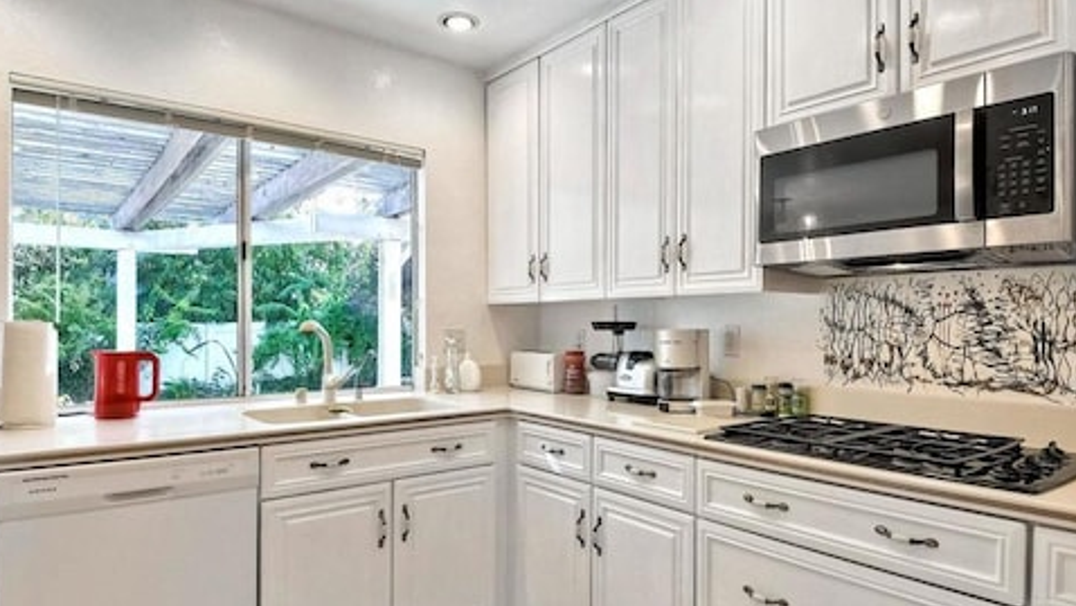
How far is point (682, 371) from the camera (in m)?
2.51
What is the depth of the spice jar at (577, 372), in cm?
308.4
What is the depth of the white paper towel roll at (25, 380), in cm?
207.0
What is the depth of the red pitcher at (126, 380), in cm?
231.2
